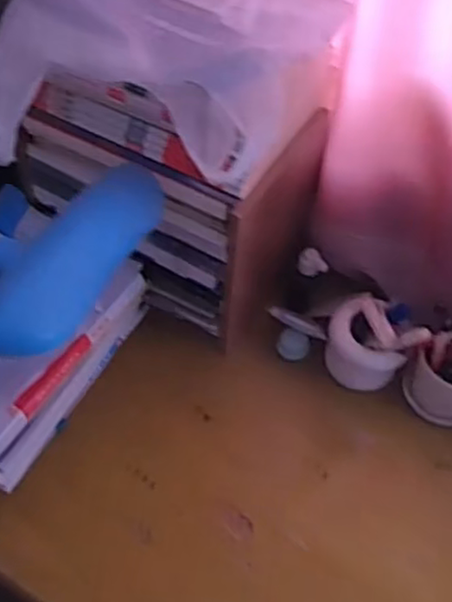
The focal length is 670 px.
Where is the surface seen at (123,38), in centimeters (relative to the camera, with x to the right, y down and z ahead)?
(-9.8, -24.7, 64.0)

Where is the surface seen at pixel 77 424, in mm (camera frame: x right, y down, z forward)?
(-187, 156, 831)

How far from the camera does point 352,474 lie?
0.82 m

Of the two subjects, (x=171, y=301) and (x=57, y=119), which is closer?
(x=57, y=119)

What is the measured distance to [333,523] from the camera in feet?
2.57

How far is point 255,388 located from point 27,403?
12.02 inches

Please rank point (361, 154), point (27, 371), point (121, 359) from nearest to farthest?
point (27, 371) < point (361, 154) < point (121, 359)

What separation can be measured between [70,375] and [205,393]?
7.30 inches

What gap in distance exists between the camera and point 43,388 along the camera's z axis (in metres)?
0.74

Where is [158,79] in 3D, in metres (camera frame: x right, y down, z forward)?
(-0.064, -0.206, 0.632)

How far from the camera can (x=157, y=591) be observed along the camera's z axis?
732mm

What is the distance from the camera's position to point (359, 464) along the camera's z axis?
2.718 feet

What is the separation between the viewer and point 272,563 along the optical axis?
757 millimetres

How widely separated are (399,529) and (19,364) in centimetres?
47.3

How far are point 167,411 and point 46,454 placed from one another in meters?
0.16

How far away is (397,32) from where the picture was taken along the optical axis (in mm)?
694

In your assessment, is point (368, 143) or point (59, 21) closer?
point (59, 21)

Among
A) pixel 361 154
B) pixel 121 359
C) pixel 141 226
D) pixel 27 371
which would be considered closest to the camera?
pixel 141 226

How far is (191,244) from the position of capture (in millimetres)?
792

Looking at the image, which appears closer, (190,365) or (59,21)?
(59,21)

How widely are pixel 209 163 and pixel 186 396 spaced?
0.36 metres

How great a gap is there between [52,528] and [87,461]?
3.42 inches

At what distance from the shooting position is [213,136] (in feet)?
2.03
